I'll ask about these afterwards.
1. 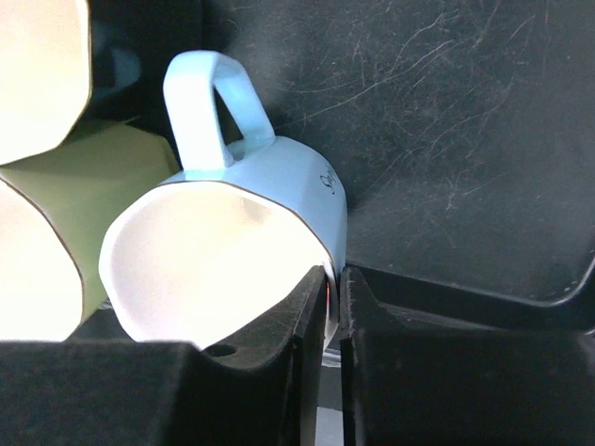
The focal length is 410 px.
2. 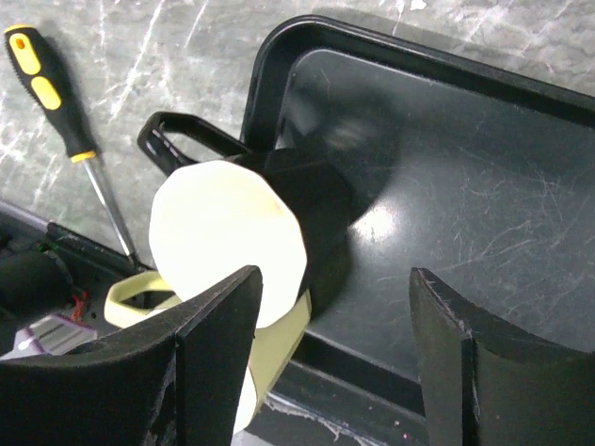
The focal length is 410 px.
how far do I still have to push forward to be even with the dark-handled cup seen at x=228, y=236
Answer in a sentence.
The forward distance from the fingertips along the gripper's pointing direction to the dark-handled cup seen at x=228, y=236 is 3.7 centimetres.

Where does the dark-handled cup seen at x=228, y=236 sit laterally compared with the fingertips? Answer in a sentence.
The off-center distance of the dark-handled cup seen at x=228, y=236 from the gripper centerline is 5.2 centimetres to the left.

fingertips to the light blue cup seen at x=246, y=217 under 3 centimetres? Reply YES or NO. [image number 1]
NO.

